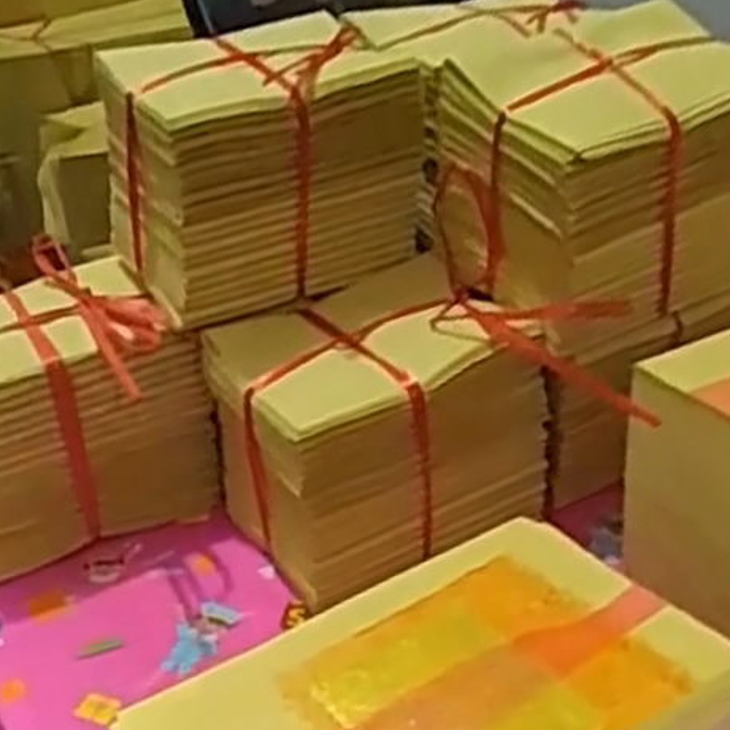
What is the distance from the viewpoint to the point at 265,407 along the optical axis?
669mm

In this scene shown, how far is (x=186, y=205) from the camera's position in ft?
2.23

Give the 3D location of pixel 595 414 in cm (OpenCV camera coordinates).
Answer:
(13.5, 2.9, 73.6)

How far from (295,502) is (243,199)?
0.565 feet

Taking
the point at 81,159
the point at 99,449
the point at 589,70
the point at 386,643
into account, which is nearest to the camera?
the point at 386,643

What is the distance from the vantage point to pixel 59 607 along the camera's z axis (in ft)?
2.33

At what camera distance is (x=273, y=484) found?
670mm

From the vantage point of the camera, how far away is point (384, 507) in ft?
2.24

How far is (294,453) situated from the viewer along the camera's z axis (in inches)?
25.41

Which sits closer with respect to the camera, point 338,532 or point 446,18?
point 338,532

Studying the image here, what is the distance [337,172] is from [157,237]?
0.373 ft

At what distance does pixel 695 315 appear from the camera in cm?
74.5

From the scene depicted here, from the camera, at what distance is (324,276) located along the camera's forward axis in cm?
74.6

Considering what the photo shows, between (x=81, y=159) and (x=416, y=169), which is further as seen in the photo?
(x=81, y=159)

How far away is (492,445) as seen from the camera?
2.319 ft

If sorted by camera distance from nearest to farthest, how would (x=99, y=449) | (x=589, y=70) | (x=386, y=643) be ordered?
(x=386, y=643) < (x=589, y=70) < (x=99, y=449)

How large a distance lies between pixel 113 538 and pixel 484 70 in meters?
0.36

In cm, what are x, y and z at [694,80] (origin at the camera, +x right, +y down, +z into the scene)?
(17.7, -15.4, 67.3)

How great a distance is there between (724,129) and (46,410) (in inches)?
15.98

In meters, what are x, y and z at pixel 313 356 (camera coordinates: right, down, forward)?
(-0.029, -0.005, 0.697)

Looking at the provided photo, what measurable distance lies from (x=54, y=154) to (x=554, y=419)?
3.998 ft

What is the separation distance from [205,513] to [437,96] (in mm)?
296

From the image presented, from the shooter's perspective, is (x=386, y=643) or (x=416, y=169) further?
(x=416, y=169)
